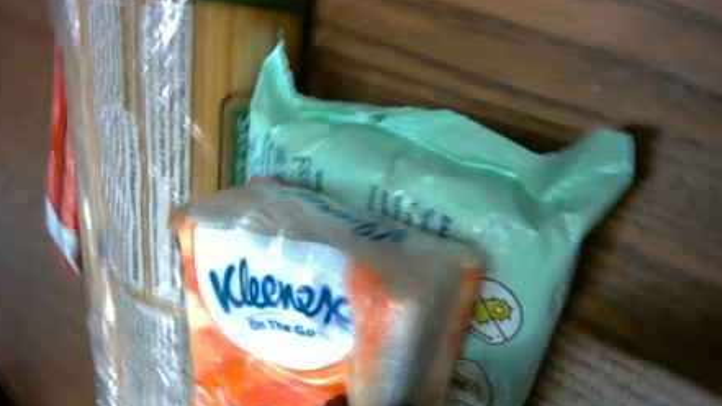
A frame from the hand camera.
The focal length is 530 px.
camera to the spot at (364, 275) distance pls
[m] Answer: Approximately 0.077 m.
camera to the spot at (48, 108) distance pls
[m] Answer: Approximately 0.245 m.
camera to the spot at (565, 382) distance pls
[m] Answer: Approximately 0.106 m.
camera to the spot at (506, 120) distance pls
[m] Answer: Approximately 0.104 m.
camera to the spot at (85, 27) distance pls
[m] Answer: Approximately 0.129 m.
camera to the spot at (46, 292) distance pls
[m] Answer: Approximately 0.298 m.
